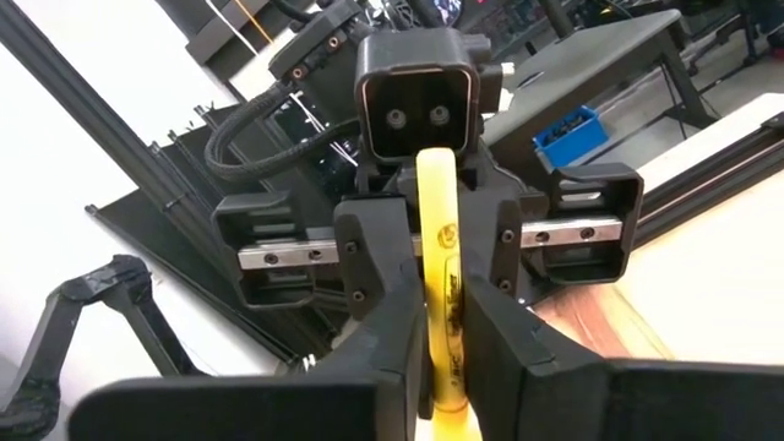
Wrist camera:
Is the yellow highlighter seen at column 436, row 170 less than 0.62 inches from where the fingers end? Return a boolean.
false
